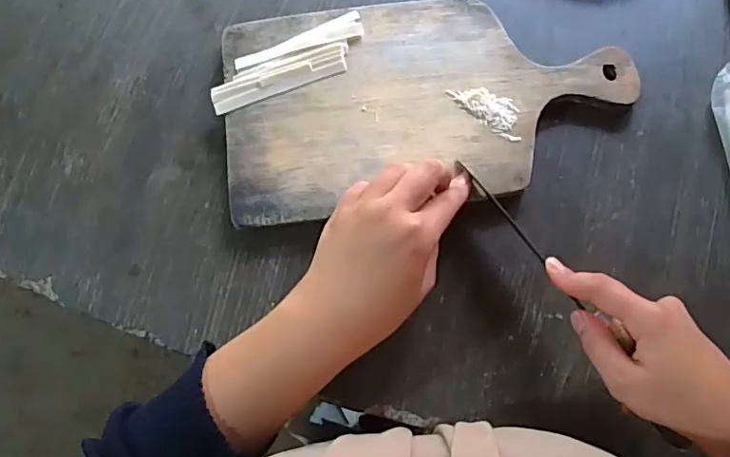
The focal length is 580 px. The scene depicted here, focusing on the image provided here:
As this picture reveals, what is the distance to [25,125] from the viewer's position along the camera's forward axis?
1.389ft

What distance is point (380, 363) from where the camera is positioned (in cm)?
38.5

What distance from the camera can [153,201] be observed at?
407mm

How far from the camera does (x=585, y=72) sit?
0.415 m

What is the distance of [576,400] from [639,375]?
7.9cm

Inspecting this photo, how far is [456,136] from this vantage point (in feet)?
1.330

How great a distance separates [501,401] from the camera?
380 millimetres

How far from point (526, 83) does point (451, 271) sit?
0.150 metres

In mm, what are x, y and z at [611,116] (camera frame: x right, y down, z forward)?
(194, -85, 423)

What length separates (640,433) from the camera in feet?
1.195

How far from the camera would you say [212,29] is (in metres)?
0.437

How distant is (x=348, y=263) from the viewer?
13.01 inches

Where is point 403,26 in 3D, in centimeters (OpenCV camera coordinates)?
(3.0, -15.2, 42.0)

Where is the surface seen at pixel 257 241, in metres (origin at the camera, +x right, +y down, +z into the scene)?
(-0.075, 0.009, 0.401)
